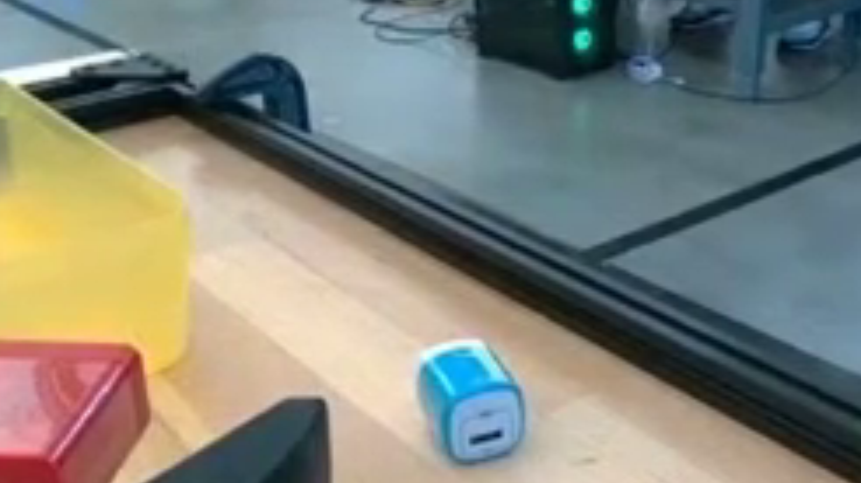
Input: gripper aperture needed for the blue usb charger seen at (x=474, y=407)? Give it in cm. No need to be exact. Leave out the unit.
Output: 3
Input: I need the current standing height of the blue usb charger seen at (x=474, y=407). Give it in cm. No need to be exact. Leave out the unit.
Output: 3
